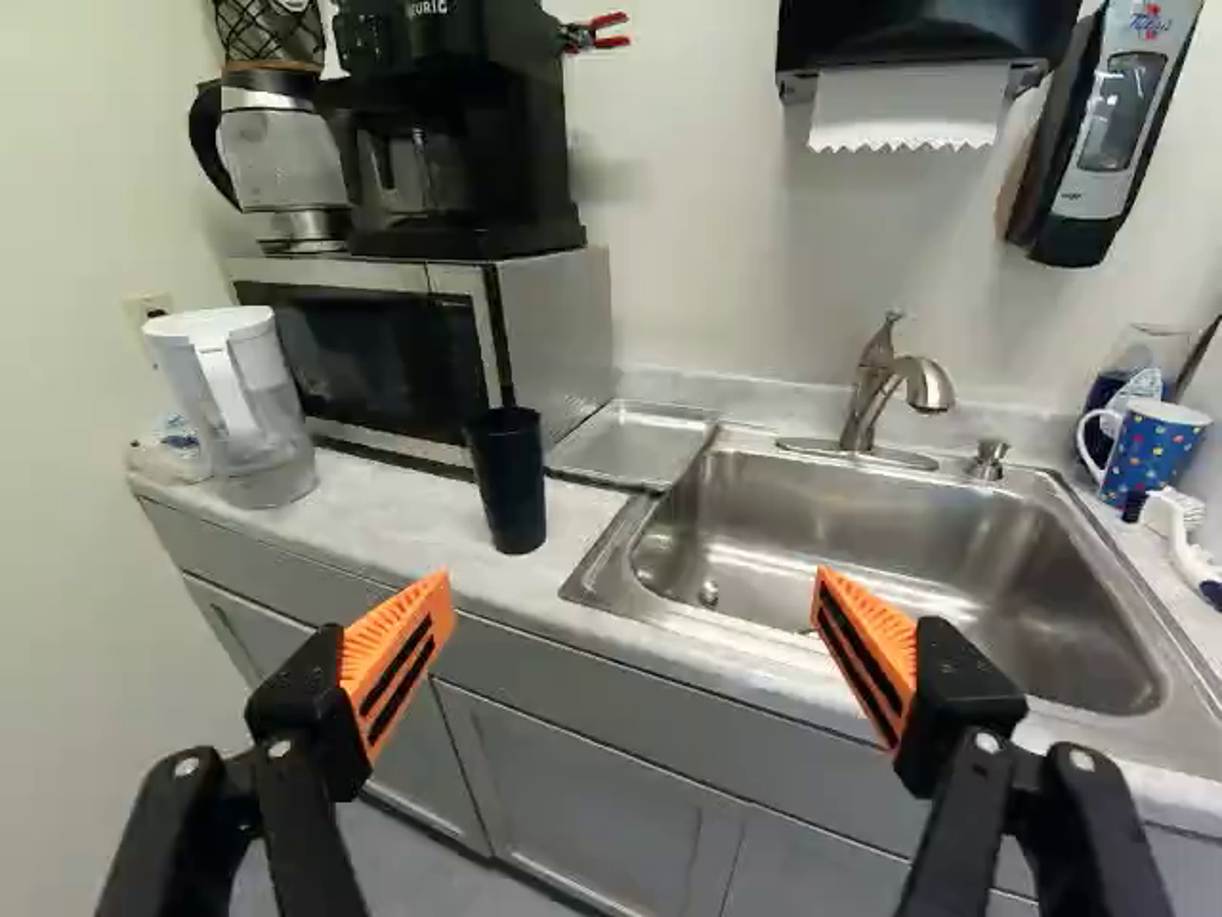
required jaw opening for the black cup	0.072 m
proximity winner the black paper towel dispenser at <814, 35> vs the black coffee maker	the black paper towel dispenser
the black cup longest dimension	0.183 m
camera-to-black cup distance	0.492 m
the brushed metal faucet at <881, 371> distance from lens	0.713 m
